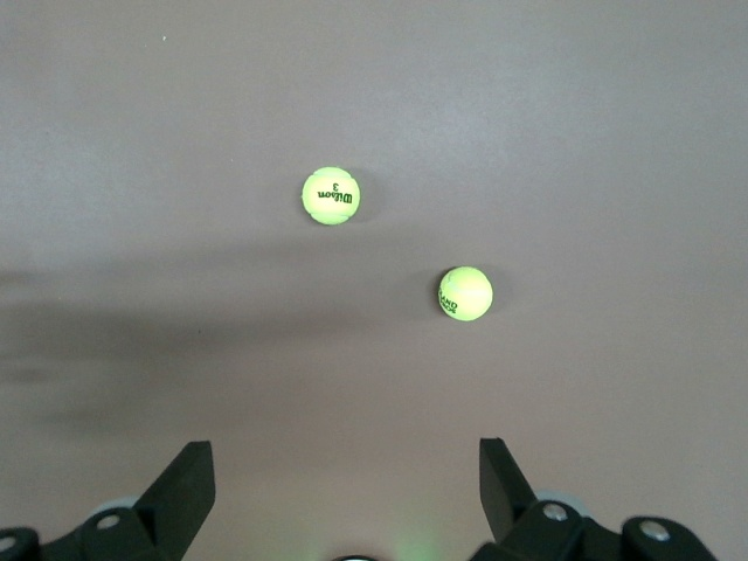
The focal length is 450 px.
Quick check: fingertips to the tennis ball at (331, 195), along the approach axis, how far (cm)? 37.1 centimetres.
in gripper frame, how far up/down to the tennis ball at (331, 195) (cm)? Up by 11.7 centimetres.
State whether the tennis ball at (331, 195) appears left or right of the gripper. Left.
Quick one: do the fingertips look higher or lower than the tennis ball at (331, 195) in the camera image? Lower.
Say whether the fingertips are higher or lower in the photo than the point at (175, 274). Lower.
